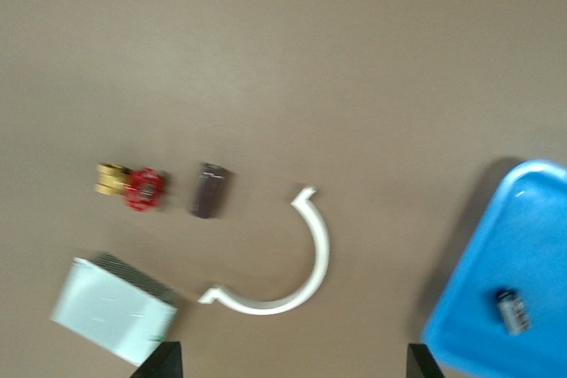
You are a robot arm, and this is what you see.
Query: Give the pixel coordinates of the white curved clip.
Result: [319, 265]
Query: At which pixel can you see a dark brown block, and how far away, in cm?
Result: [209, 189], 44 centimetres
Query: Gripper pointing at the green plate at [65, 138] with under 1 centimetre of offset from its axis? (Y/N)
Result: No green plate in view, so I can't say.
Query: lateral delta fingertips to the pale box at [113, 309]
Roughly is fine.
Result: Relative to the jaws, the side-to-side position of the pale box at [113, 309] is 24 centimetres to the left.
